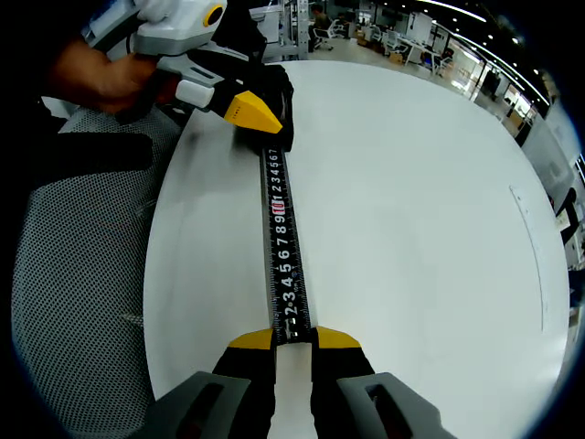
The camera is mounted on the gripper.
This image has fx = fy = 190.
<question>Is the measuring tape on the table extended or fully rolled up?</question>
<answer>extended</answer>
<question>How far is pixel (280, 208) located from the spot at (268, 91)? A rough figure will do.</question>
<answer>12 cm</answer>
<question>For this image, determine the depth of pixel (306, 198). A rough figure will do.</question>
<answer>17 cm</answer>
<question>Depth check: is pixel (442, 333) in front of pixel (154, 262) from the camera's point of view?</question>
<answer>Yep</answer>
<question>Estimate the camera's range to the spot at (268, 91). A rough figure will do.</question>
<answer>16 cm</answer>
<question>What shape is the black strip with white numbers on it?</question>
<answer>long, straight and narrow</answer>
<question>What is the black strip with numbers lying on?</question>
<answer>the white tabletop</answer>
